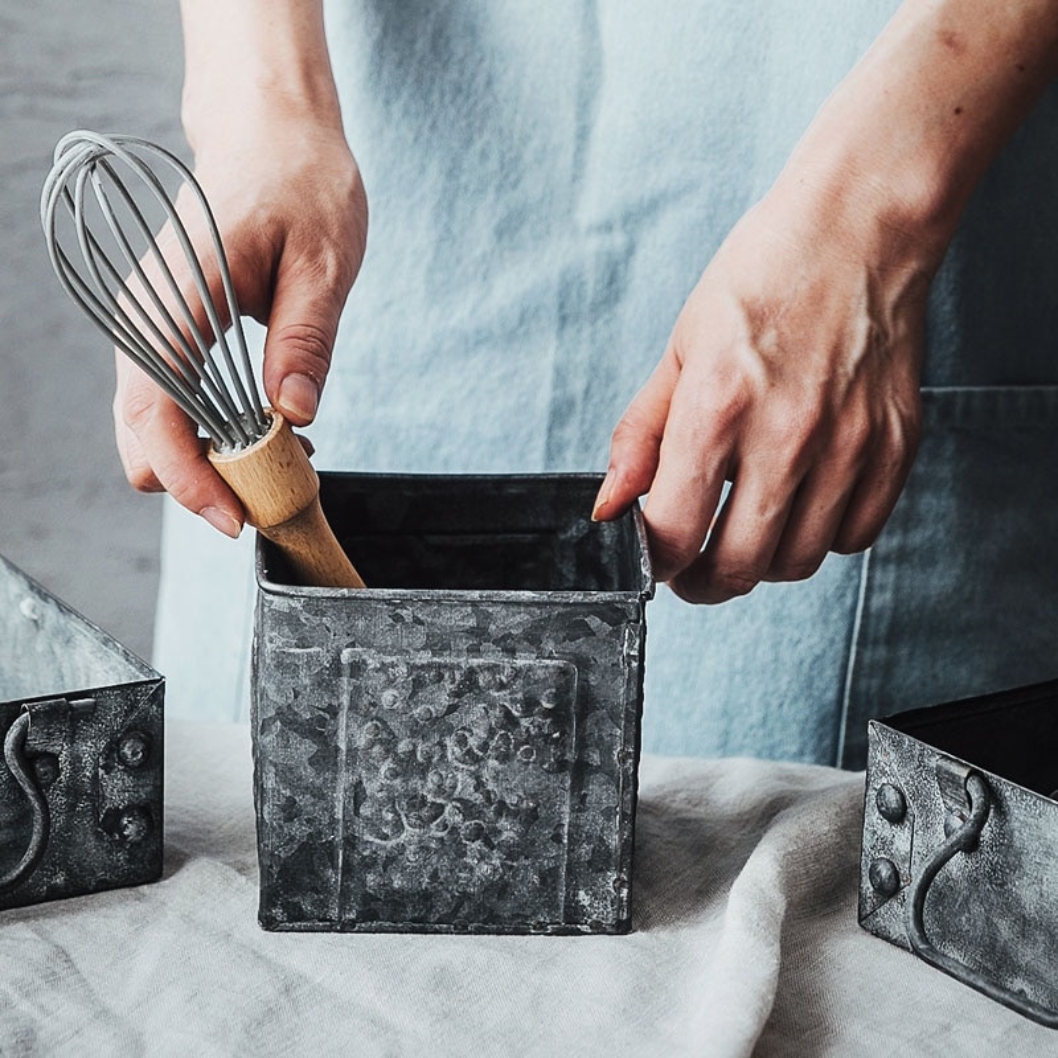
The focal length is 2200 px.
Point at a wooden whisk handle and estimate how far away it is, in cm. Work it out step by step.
Position in the image: (287, 504)
Opposite edges: (251, 445), (337, 586)
Span in the image = √((337 − 251)² + (586 − 445)²) = 165 px
Real span ≈ 5.1 cm
Distance = focal length × real span / span in the image = 2200 × 5.1 / 165 = 68.0 cm
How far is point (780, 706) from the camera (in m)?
0.946
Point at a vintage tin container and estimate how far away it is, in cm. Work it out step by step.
Position in the image: (454, 713)
Opposite edges: (406, 927), (505, 479)
Span in the image = √((505 − 406)² + (927 − 479)²) = 459 px
Real span ≈ 14.2 cm
Distance = focal length × real span / span in the image = 2200 × 14.2 / 459 = 68.1 cm
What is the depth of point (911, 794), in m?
0.678
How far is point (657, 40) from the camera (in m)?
0.902
